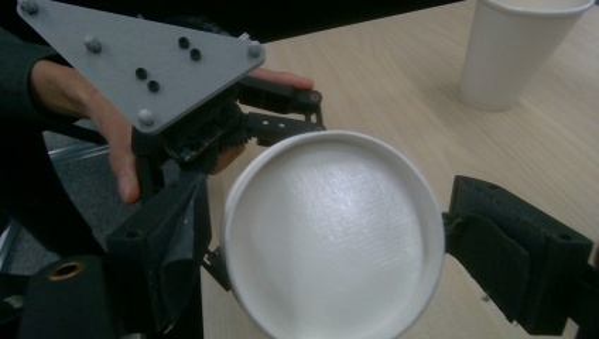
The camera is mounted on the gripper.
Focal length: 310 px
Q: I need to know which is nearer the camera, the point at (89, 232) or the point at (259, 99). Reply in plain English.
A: The point at (259, 99) is the nearer one.
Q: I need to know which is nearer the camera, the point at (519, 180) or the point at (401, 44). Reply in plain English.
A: The point at (519, 180) is the nearer one.
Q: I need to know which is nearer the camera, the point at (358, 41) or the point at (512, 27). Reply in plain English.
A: The point at (512, 27) is the nearer one.
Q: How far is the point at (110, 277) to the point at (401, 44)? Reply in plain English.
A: Roughly 45.3 cm in a straight line.
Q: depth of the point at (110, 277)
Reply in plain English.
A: Its depth is about 6.0 cm.
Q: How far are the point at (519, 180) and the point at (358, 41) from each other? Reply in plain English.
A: It's about 28.1 cm.
